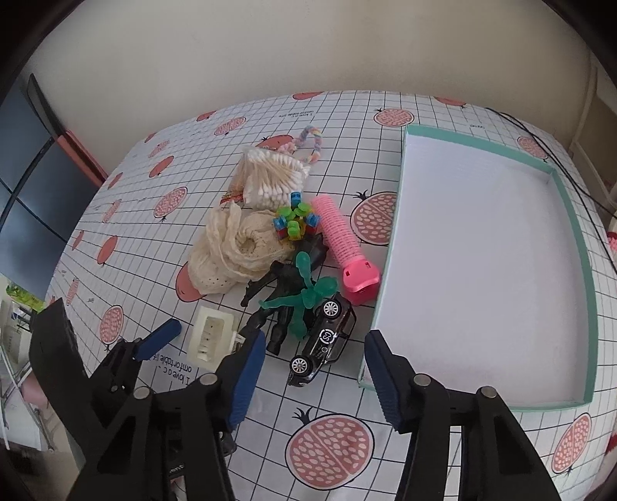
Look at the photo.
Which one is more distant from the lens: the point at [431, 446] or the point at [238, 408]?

point at [238, 408]

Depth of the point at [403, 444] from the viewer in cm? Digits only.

13.2

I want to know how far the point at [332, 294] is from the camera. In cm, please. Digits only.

17.0

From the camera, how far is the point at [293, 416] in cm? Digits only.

16.0

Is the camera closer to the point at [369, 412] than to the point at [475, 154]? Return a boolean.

true

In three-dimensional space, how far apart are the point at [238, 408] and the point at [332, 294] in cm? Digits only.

11.1

